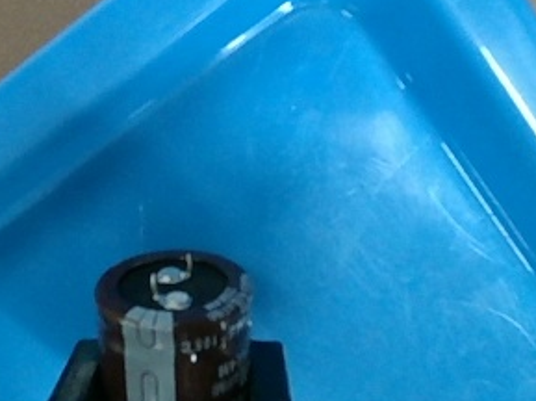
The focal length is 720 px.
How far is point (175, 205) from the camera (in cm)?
16.5
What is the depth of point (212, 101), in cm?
16.0
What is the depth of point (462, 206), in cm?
16.4
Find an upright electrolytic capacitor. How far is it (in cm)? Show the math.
Pixel: (177, 398)
Opposite edges: (104, 390), (248, 388)
Size in the image = sqrt((248 - 104)^2 + (390 - 388)^2) = 144 px
Actual size ≈ 2.7 cm
Distance = focal length * actual size / size in the image = 720 * 2.7 / 144 = 13.5 cm
